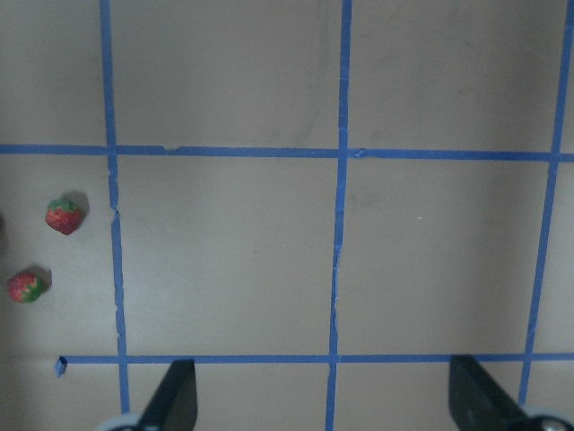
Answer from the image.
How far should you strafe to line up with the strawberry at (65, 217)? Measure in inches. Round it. Should be 9 inches to the left.
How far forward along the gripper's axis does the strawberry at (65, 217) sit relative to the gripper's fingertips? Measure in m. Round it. About 0.26 metres, forward only.
